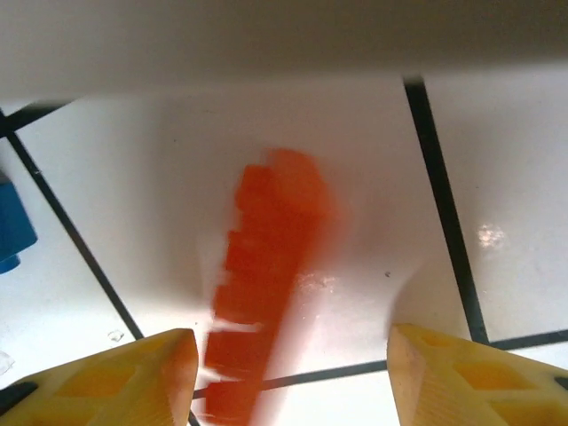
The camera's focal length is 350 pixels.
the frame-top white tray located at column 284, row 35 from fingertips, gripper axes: left by 2 mm, up by 74 mm, forward by 14 mm
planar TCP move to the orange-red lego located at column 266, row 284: left by 7 mm, up by 12 mm
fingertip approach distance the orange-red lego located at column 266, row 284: 11 mm
